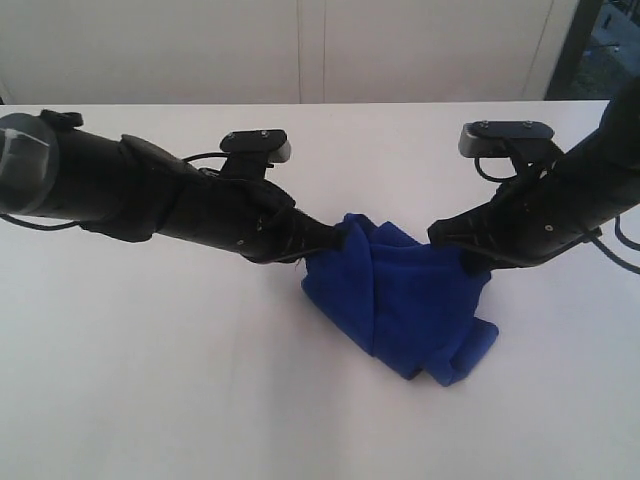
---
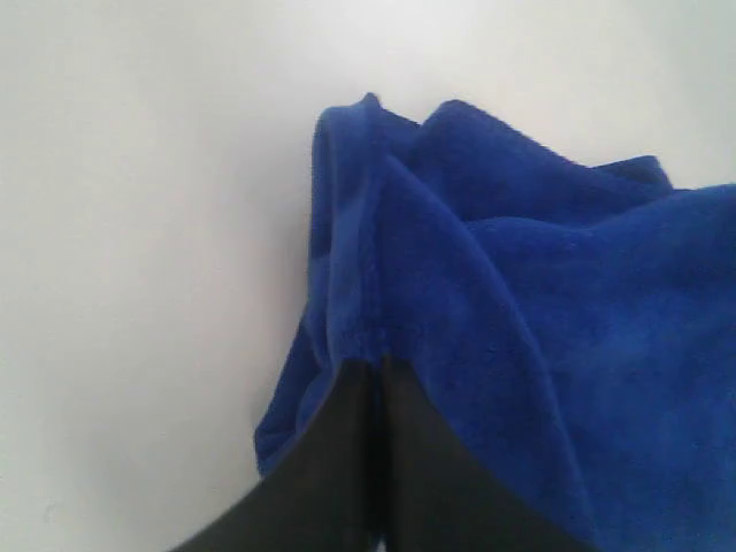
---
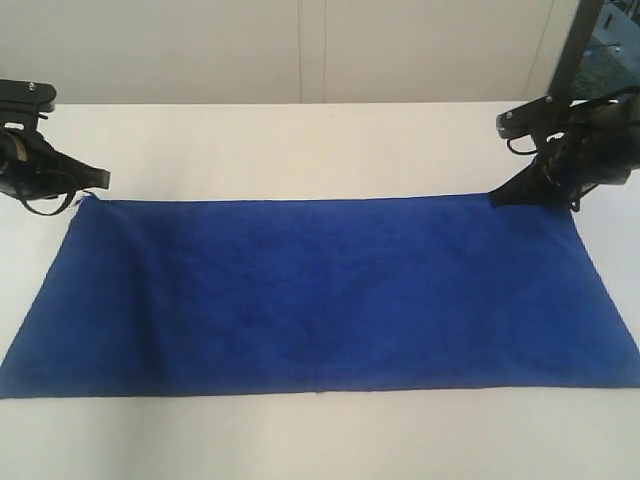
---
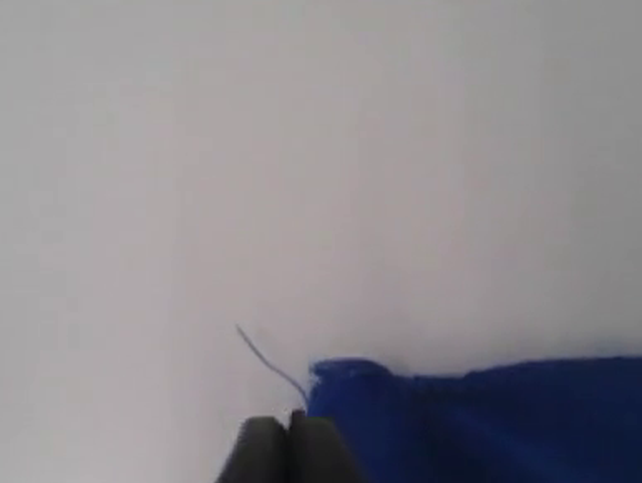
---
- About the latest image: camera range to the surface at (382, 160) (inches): 8.9
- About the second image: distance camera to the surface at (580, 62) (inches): 12.1
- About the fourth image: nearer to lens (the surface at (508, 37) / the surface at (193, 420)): surface at (193, 420)
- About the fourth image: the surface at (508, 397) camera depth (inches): 7.6
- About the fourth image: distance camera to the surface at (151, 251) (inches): 8.7
